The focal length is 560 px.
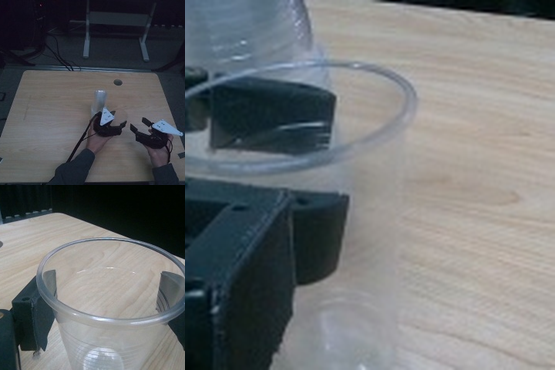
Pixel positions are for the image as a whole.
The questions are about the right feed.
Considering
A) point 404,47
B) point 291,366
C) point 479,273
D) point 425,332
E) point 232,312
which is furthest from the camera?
point 404,47

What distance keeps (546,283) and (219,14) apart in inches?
6.75

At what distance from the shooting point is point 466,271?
25.4cm

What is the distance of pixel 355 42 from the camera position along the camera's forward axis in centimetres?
49.4

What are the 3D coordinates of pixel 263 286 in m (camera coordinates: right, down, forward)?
(-0.016, 0.015, 0.085)

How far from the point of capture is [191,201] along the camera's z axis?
12.1cm

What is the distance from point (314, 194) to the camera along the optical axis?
0.131 m

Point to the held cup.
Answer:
[368,237]

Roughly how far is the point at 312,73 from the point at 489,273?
4.86 inches

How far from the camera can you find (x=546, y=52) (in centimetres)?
43.2

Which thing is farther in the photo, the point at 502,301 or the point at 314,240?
the point at 502,301

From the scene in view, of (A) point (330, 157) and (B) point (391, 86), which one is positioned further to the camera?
(B) point (391, 86)

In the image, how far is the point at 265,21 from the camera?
20.9 cm

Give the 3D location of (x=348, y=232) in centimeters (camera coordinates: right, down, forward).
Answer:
(-0.6, 1.3, 15.5)

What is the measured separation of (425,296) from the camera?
0.803 feet

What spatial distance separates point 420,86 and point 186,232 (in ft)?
1.012

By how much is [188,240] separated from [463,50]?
37.2 cm

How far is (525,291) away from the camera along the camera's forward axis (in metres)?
0.239
